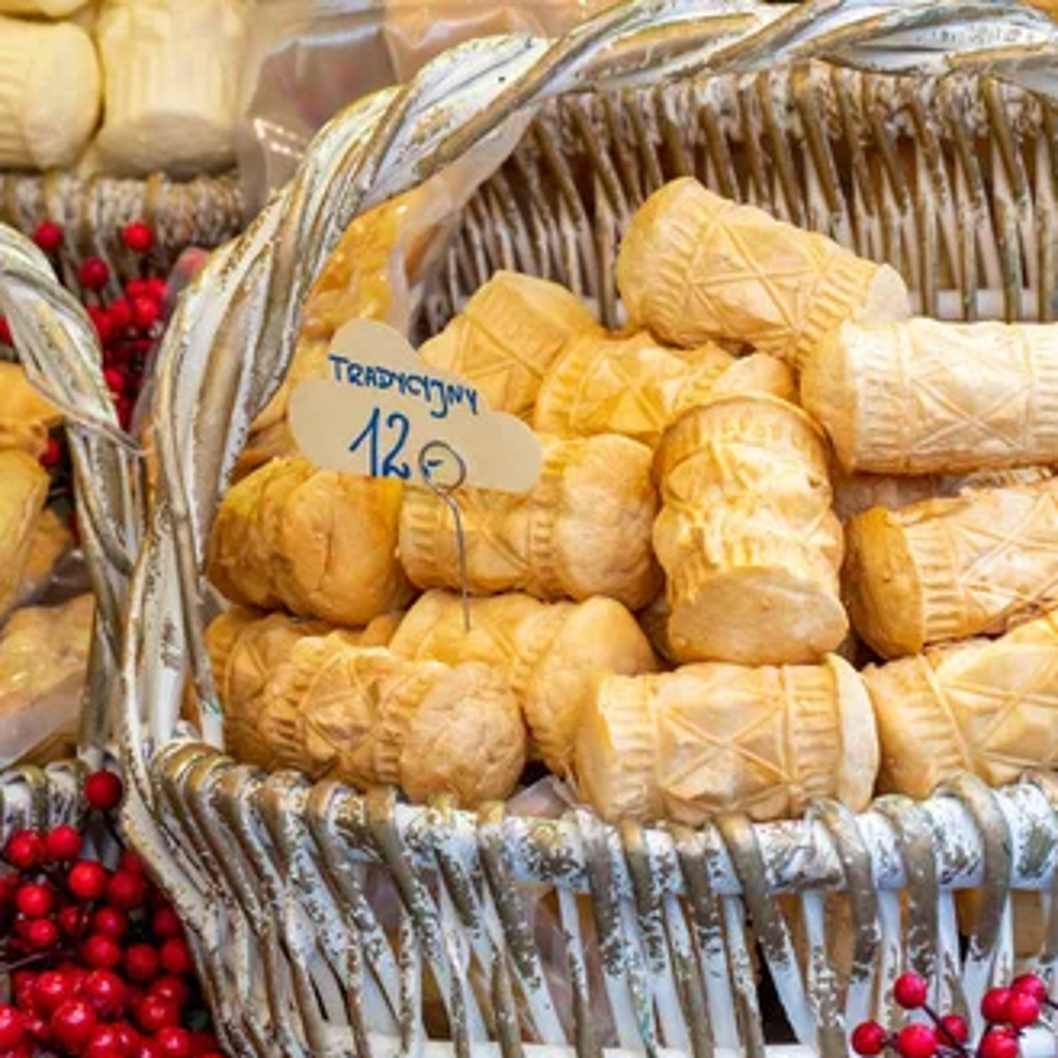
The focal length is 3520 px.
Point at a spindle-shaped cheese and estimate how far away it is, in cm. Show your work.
Location: (744, 278)
Opposite edges: (619, 252), (911, 310)
Size in pixels = √((911 - 619)² + (310 - 252)²) = 298 px
Actual size ≈ 11.4 cm
Distance = focal length · actual size / size in pixels = 3520 · 11.4 / 298 = 134.7 cm
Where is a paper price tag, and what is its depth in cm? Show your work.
Location: (406, 419)
Opposite edges: (300, 384), (541, 467)
Size in pixels = √((541 - 300)² + (467 - 384)²) = 255 px
Actual size ≈ 9.4 cm
Distance = focal length · actual size / size in pixels = 3520 · 9.4 / 255 = 129.8 cm
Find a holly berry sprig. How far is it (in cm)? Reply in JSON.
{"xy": [65, 1008], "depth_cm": 131.3}
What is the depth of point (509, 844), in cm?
121.9
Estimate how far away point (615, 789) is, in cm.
124.1
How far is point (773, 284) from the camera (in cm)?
134.8
